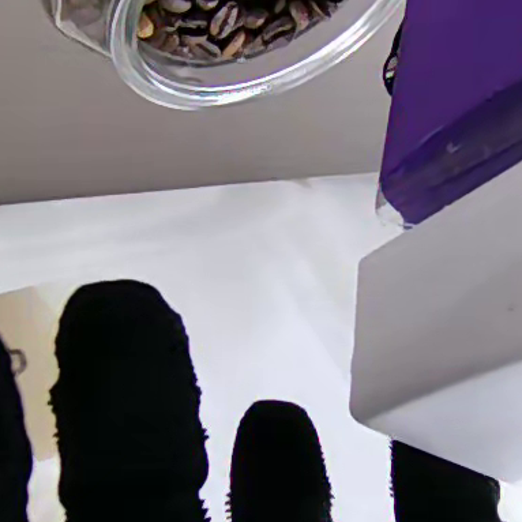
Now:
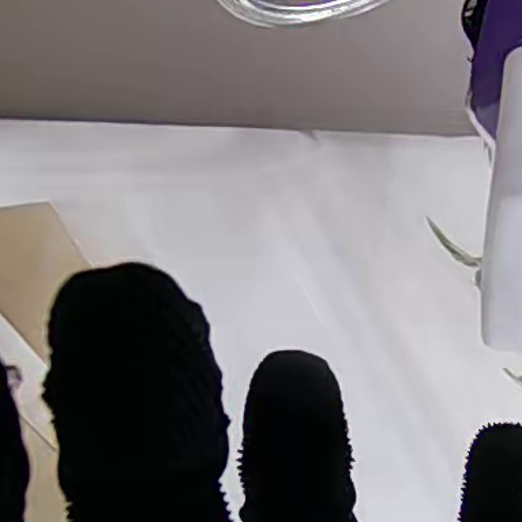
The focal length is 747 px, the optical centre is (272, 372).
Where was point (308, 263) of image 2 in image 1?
[309, 315]
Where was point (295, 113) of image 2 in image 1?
[282, 165]
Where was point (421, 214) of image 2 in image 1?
hidden
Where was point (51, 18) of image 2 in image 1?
[14, 107]
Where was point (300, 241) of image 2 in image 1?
[299, 293]
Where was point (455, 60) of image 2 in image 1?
hidden
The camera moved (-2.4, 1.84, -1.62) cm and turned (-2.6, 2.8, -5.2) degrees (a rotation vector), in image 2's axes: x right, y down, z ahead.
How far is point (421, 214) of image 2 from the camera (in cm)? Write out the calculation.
In image 1: hidden, so can't triangulate
Depth ≈ 74.5 cm
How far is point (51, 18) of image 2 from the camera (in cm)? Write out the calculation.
In image 1: (14, 107)
Lens distortion: small
Corrected for the turn = (14, 107) rotated by (2.6, -2.8, 5.2) degrees = (-5, 38)
Parallax in x = -5 − 51 = -56 px
Pixels from centre = -5 − 272 = -277 px
Depth = (focal length × move right − pixels from centre × move ahead) / parallax = (747 × (-2.4) − (-277) × (-1.62)) / (-56) = (-1792.8 − 448.74) / (-56) = -2241.54 / (-56) = 40.0 cm
